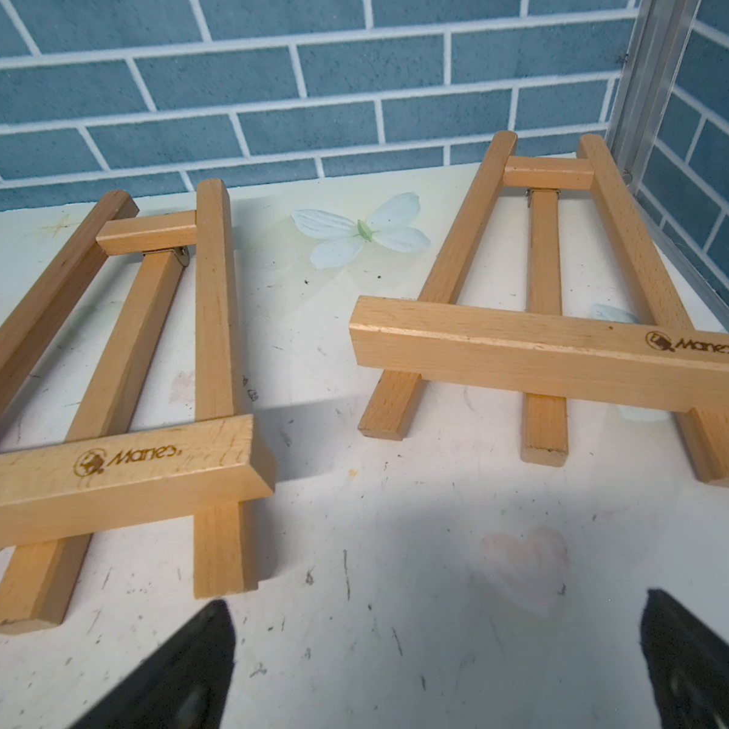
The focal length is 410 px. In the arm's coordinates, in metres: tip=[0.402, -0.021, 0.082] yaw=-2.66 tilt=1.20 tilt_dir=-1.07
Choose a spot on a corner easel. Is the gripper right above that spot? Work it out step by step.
Corner easel: at (706, 375)
Going straight down, the gripper lands at: (435, 669)
Offset right in the picture ≈ 0.115 m
Offset up in the picture ≈ 0.091 m
Picture right, in the arm's axes = (cos(yaw), sin(yaw)) = (cos(-2.66), sin(-2.66)) = (-0.886, -0.463)
Picture up, in the arm's axes = (-sin(yaw), cos(yaw)) = (0.463, -0.886)
Move = offset right × picture right + offset up × picture up = 0.115 × (-0.886, -0.463) + 0.091 × (0.463, -0.886) = (-0.060, -0.134) m
Target = tip + move = (0.402, -0.021) + (-0.060, -0.134) = (0.342, -0.155) m
Distance to move = √((-0.060)² + (-0.134)²) = 0.147 m
Lined up (within 0.02 m)? 0.147 ≥ 0.02, so no
